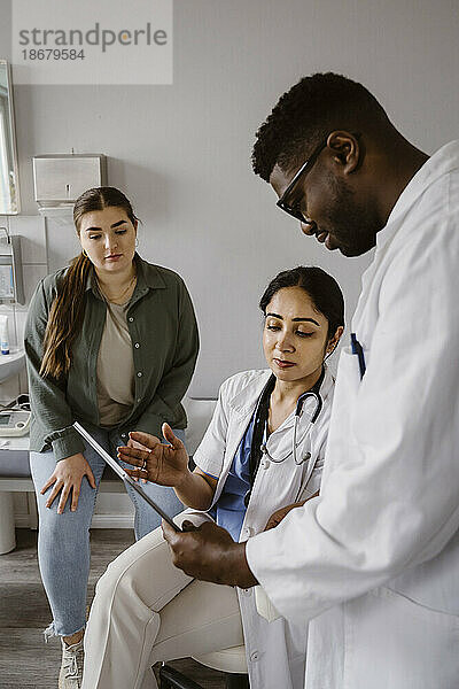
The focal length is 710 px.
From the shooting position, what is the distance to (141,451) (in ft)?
4.55

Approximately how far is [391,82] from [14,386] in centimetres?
189

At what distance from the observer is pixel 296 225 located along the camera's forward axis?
275cm

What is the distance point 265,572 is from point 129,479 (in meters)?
0.41

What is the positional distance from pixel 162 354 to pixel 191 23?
4.38ft

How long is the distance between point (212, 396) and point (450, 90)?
57.7 inches

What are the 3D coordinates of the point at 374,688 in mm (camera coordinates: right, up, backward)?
(188, -445, -922)

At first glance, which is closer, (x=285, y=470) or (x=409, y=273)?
(x=409, y=273)

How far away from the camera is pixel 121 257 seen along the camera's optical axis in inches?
78.7

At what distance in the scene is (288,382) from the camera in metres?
1.58

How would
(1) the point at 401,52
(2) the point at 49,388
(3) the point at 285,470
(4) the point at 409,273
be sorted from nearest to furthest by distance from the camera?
(4) the point at 409,273 < (3) the point at 285,470 < (2) the point at 49,388 < (1) the point at 401,52

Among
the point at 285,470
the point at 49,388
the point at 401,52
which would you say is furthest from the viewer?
the point at 401,52

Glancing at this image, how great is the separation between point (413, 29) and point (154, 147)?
1042 mm

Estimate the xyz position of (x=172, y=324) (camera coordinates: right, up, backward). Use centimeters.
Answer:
(-17, 6, -211)

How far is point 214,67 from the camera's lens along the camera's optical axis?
2.66 m

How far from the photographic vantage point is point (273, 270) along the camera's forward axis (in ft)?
9.15

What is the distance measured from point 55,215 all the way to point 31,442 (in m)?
1.02

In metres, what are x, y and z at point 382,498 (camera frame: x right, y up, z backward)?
(0.17, -0.17, -0.79)

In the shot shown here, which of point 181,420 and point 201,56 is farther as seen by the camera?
point 201,56

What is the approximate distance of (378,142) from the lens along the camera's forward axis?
88 cm

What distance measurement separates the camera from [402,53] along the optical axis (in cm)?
260

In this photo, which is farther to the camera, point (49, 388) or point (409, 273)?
point (49, 388)

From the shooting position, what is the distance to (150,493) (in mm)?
1951
